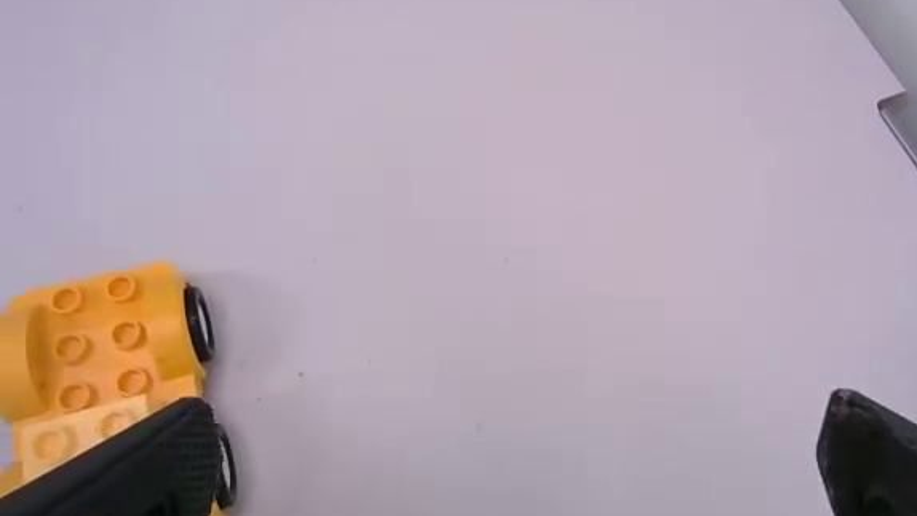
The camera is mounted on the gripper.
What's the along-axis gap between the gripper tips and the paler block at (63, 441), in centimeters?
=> It's 5.6 cm.
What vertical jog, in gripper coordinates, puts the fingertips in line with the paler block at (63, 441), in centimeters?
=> It's 6.4 cm down in the gripper's frame.
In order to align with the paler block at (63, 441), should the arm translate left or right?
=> I'm going with left.
